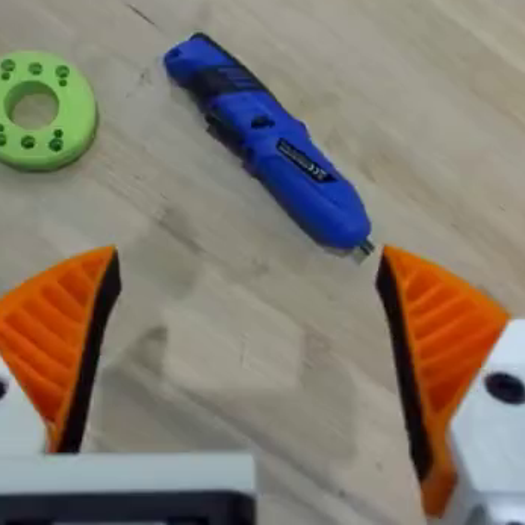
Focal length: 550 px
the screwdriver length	217 millimetres
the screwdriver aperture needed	54 millimetres
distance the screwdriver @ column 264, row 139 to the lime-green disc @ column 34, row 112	173 millimetres
